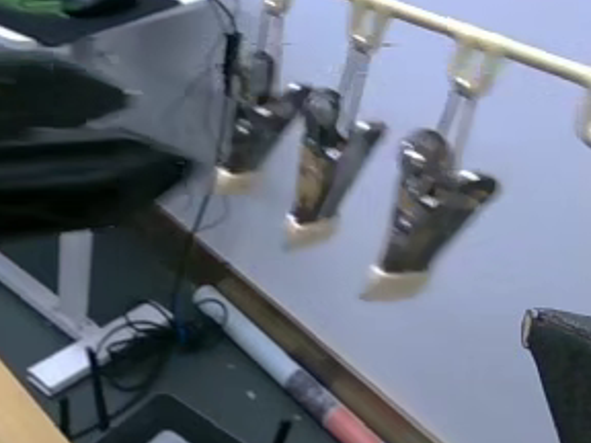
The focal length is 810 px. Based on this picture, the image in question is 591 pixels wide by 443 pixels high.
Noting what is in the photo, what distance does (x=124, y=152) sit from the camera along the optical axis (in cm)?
21.3

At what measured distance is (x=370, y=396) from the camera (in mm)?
1323

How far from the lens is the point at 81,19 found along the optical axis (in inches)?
39.49

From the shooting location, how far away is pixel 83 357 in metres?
1.27

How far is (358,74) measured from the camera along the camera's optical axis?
261 mm

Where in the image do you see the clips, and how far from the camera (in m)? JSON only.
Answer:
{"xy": [333, 150], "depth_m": 0.266}

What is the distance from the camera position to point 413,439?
1278mm

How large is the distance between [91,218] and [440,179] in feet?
0.35

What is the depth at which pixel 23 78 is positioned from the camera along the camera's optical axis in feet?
0.75

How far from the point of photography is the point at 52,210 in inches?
7.88

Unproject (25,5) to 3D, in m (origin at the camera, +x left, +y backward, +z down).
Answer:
(0.352, -1.022, -0.284)

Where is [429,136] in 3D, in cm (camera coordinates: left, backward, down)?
(-4.1, -25.5, -2.6)
